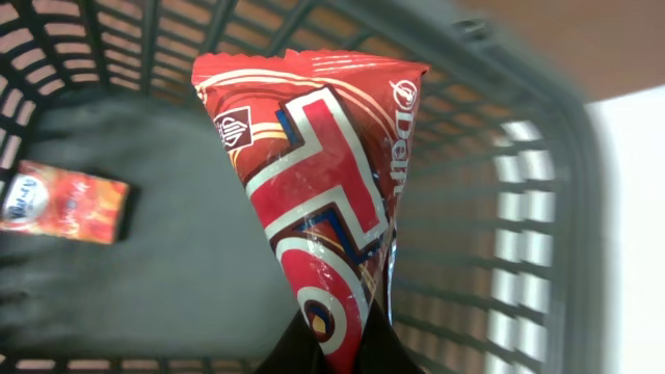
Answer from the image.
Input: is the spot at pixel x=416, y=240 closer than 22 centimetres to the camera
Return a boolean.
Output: False
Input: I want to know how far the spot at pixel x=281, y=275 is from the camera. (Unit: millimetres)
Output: Around 372 millimetres.
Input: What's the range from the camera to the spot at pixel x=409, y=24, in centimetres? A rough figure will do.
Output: Around 19 centimetres.
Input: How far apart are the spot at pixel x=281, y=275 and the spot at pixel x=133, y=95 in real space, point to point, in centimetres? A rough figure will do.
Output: Around 23 centimetres.
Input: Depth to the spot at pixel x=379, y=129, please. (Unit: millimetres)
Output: Around 73 millimetres.
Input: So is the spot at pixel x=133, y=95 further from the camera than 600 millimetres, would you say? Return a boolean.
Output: False
